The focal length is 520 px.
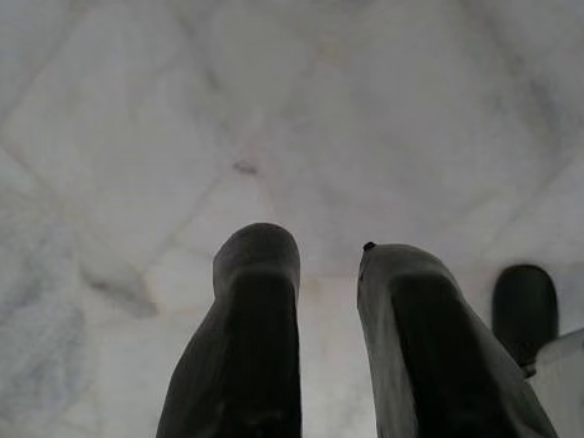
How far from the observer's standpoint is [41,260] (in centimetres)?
74.1

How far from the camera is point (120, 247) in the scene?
718mm

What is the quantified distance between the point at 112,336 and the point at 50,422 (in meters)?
0.158

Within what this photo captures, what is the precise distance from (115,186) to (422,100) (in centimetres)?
42.9

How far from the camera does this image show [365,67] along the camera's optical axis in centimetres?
66.5

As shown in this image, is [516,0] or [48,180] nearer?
[516,0]

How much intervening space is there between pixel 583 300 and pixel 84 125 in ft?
2.269

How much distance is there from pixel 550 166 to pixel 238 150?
388 millimetres

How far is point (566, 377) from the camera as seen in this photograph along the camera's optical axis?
1.138ft

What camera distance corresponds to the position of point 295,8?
680 millimetres

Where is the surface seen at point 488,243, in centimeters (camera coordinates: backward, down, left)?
(-63.8, 2.9, -23.8)

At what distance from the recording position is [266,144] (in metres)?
0.687

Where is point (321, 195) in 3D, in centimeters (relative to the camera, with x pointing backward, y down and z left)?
(-67.5, -3.1, -3.8)

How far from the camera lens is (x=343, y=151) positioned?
0.670 m

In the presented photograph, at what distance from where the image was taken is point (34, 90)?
77.0 cm

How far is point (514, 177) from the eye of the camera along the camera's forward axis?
2.078ft

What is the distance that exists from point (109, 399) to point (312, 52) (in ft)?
1.788

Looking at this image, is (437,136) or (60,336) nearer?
(437,136)

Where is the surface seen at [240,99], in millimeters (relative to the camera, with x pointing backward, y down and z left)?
(-693, -161, 70)

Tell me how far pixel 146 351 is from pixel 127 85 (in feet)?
1.218
